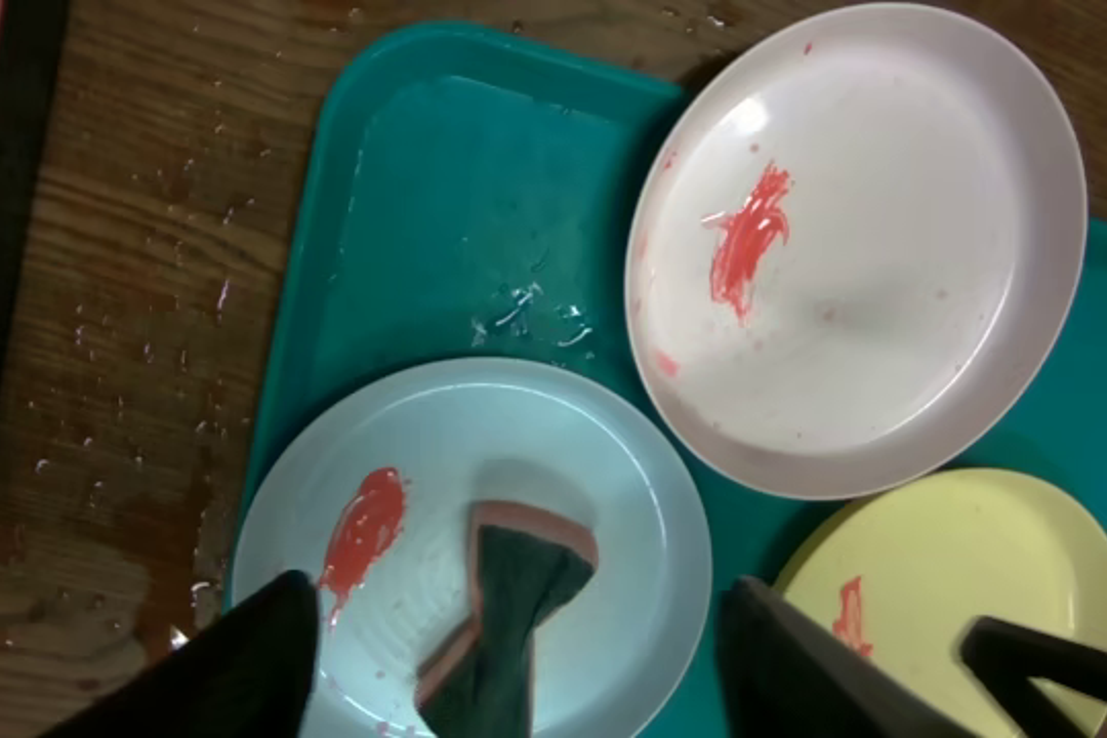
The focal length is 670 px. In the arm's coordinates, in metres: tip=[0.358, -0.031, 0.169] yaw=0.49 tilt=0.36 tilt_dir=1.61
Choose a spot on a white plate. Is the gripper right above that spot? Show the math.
White plate: at (825, 396)
Spot straight below the gripper: (447, 400)
Gap right in the image ≈ 0.162 m
Gap up in the image ≈ -0.002 m
Image right, in the arm's axes = (cos(yaw), sin(yaw)) = (cos(0.49), sin(0.49)) = (0.882, 0.471)
Image up, in the arm's axes = (-sin(yaw), cos(yaw)) = (-0.471, 0.882)
Move = gap right · image right + gap up · image up = 0.162 · (0.882, 0.471) + (-0.002) · (-0.471, 0.882) = (0.144, 0.075) m
New position = tip + move = (0.358, -0.031) + (0.144, 0.075) = (0.502, 0.044) m
Distance to move = √(0.144² + 0.075²) = 0.162 m
Lined up (within 0.02 m)? 0.162 ≥ 0.02, so no
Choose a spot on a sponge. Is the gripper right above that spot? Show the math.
Sponge: at (531, 552)
Spot straight below the gripper: (447, 400)
Gap right in the image ≈ 0.029 m
Gap up in the image ≈ -0.053 m
Image right, in the arm's axes = (cos(yaw), sin(yaw)) = (cos(0.49), sin(0.49)) = (0.882, 0.471)
Image up, in the arm's axes = (-sin(yaw), cos(yaw)) = (-0.471, 0.882)
Move = gap right · image right + gap up · image up = 0.029 · (0.882, 0.471) + (-0.053) · (-0.471, 0.882) = (0.051, -0.033) m
New position = tip + move = (0.358, -0.031) + (0.051, -0.033) = (0.409, -0.064) m
Distance to move = √(0.051² + (-0.033)²) = 0.061 m
Lined up (within 0.02 m)? 0.061 ≥ 0.02, so no
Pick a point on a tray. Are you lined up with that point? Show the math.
Tray: at (490, 134)
Spot straight below the gripper: (447, 400)
Gap right in the image ≈ 0.017 m
Gap up in the image ≈ 0.101 m
Image right, in the arm's axes = (cos(yaw), sin(yaw)) = (cos(0.49), sin(0.49)) = (0.882, 0.471)
Image up, in the arm's axes = (-sin(yaw), cos(yaw)) = (-0.471, 0.882)
Move = gap right · image right + gap up · image up = 0.017 · (0.882, 0.471) + 0.101 · (-0.471, 0.882) = (-0.033, 0.097) m
New position = tip + move = (0.358, -0.031) + (-0.033, 0.097) = (0.325, 0.066) m
Distance to move = √((-0.033)² + 0.097²) = 0.102 m
Lined up (within 0.02 m)? 0.102 ≥ 0.02, so no
